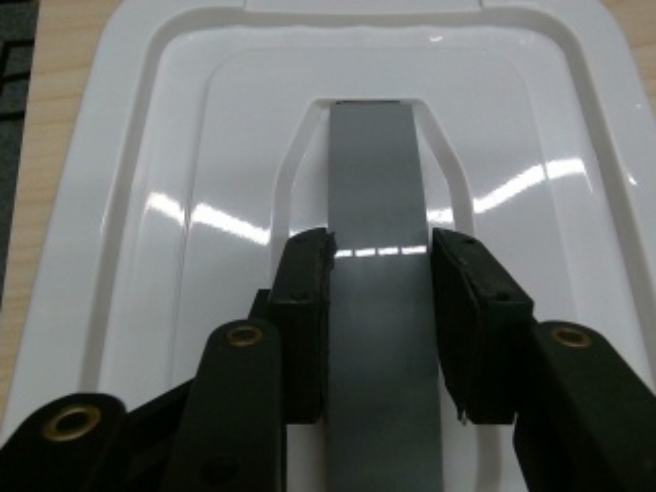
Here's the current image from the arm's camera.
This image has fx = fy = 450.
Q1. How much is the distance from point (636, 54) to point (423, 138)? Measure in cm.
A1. It's about 9.0 centimetres.

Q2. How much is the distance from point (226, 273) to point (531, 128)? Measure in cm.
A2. It's about 10.2 centimetres.

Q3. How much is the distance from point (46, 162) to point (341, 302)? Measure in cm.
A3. It's about 10.7 centimetres.

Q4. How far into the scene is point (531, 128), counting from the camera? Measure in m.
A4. Somewhere near 0.136 metres.

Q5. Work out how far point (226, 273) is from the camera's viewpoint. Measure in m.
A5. Approximately 0.126 metres.

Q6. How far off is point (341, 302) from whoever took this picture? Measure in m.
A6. Depth: 0.094 metres.

